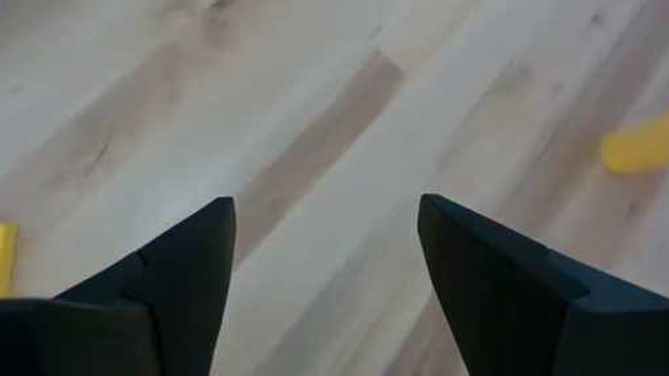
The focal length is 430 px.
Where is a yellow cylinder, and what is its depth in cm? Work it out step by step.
Location: (641, 149)
Opposite edges: (651, 121), (665, 165)
Apparent size = sqrt((665 - 651)^2 + (165 - 121)^2) = 46 px
Actual size: about 2.8 cm
Depth = focal length * actual size / apparent size = 430 * 2.8 / 46 = 26.2 cm
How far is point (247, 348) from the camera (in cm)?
23.0
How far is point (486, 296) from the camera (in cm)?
7.6
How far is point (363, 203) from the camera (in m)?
0.26
